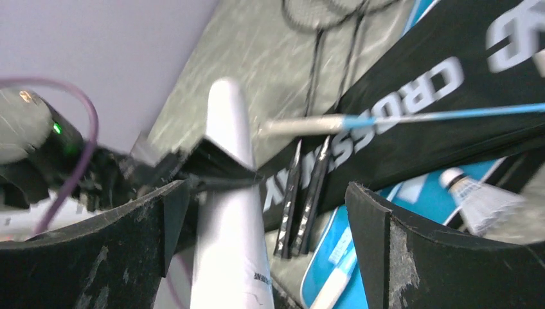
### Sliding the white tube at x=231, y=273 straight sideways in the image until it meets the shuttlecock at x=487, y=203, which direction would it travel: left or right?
right

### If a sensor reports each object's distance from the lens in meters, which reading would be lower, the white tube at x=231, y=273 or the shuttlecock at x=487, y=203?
the white tube

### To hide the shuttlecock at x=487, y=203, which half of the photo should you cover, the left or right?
right

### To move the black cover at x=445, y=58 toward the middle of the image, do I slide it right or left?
left

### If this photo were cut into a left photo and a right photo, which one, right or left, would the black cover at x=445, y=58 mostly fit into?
right

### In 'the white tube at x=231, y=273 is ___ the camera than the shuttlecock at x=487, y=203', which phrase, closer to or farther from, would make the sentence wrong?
farther from

